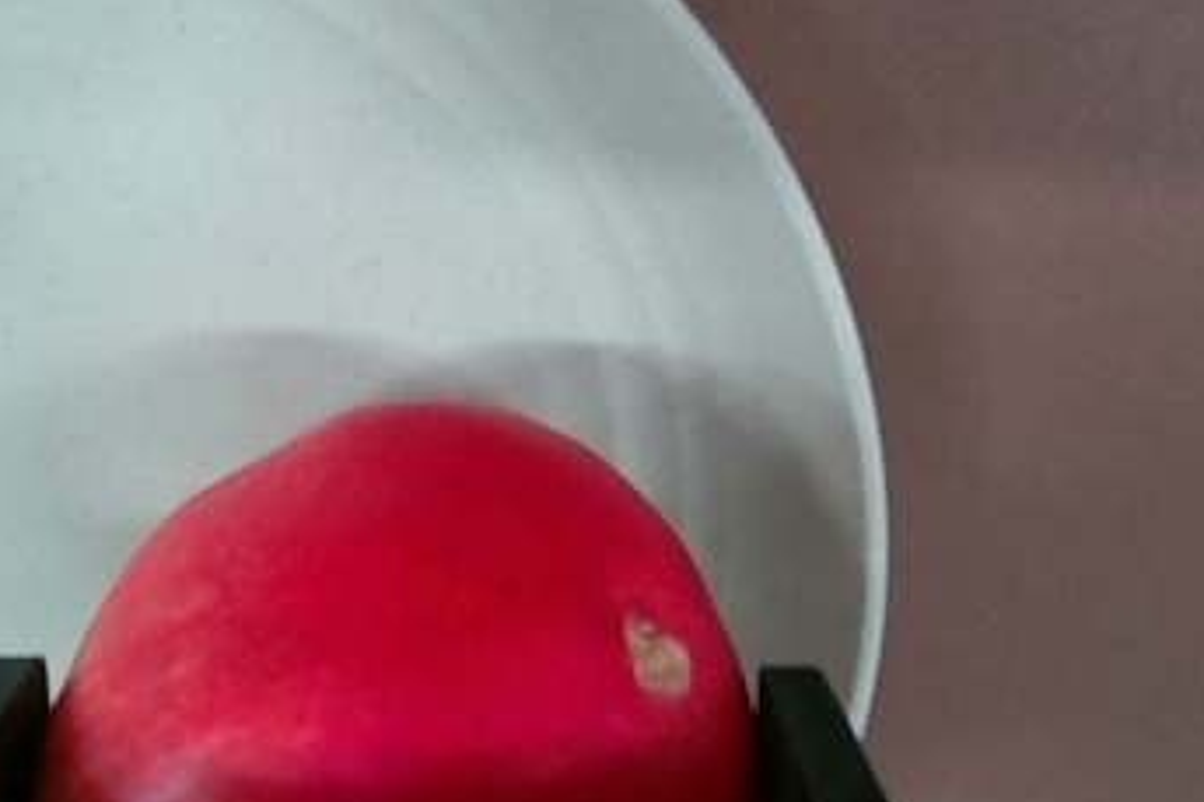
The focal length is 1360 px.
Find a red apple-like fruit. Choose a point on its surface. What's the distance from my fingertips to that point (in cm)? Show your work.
Where the fingertips would meet: pixel (413, 709), depth ≈ 16.4 cm
Red apple-like fruit: pixel (404, 772), depth ≈ 11.5 cm
Ahead = object depth - fingertip depth = 11.5 - 16.4 = -4.9 cm
Right of the fingertips ≈ 0.2 cm
Down from the fingertips ≈ -1.2 cm
Total distance = √(ahead² + right² + down²) = √((-4.9)² + 0.2² + (-1.2)²) = 5.0 cm
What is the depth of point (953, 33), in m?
0.17
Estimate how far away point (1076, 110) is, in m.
0.17
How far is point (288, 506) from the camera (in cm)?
13.4
